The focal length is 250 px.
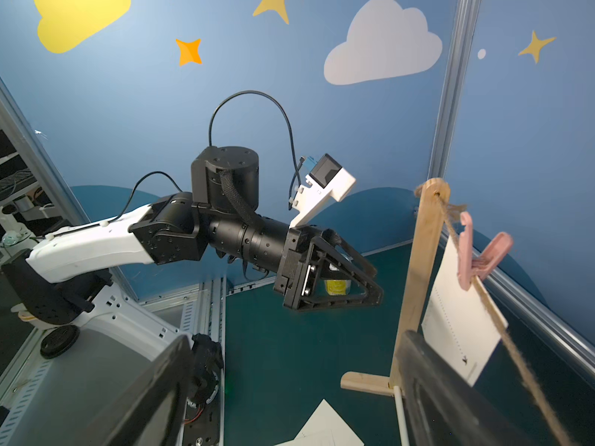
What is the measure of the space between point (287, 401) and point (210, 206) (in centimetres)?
47.4

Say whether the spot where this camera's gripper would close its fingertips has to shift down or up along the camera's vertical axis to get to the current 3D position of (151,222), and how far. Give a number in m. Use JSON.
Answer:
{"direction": "up", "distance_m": 0.047}

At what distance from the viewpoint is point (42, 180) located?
21.52 inches

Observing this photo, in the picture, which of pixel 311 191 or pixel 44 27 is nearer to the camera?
pixel 311 191

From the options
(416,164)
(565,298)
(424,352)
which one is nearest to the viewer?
(424,352)

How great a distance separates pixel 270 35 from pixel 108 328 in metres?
0.62

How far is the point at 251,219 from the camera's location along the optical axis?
0.28 metres

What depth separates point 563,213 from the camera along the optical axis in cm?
51.7

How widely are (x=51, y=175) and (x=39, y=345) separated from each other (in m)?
0.50

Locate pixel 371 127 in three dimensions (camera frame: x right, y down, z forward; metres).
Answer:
(0.203, -0.247, 0.685)

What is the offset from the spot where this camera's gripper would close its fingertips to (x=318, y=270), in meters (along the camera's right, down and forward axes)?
(0.022, -0.003, 0.148)

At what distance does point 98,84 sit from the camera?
0.50 m

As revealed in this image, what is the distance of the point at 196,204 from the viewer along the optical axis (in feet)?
0.95

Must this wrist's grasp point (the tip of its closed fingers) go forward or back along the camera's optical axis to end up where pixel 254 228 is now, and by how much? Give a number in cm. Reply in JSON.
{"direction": "forward", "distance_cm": 18.7}

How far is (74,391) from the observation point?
0.62 meters

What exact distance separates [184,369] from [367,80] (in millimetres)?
690

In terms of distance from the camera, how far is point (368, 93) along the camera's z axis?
25.07 inches

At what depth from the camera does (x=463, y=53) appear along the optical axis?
618mm

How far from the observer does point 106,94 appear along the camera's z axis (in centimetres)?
50.8

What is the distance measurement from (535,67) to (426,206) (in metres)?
0.45

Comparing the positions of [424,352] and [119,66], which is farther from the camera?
[119,66]

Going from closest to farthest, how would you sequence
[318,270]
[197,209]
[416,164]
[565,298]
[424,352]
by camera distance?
1. [424,352]
2. [318,270]
3. [197,209]
4. [565,298]
5. [416,164]

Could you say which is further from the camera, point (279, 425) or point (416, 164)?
point (416, 164)

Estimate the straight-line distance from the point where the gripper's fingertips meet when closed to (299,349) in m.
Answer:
0.60

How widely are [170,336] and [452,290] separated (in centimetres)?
48.5

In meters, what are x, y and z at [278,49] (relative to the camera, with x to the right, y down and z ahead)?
(-0.044, -0.364, 0.541)

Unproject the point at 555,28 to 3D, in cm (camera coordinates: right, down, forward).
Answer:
(46.9, -33.0, 44.9)
